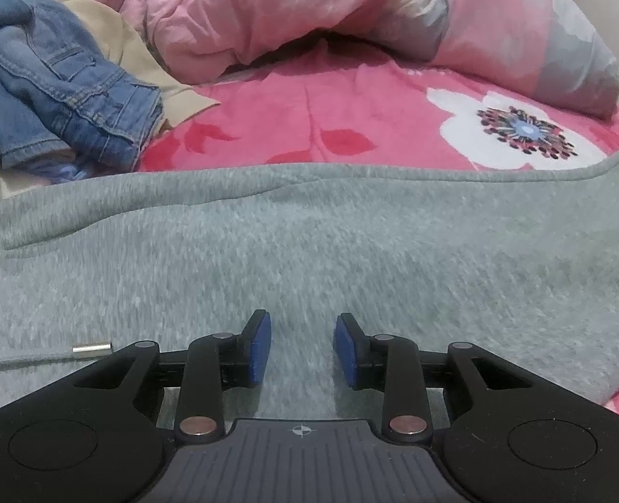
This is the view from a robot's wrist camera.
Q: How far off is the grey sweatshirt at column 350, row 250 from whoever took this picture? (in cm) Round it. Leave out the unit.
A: 18
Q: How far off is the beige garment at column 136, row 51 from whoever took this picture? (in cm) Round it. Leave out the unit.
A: 40
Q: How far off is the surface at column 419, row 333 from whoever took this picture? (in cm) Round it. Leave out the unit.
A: 15
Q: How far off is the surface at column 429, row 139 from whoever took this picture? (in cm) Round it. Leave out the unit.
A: 31
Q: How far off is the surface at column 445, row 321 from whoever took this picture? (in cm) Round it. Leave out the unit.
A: 15
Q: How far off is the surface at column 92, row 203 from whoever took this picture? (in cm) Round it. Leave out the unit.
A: 19
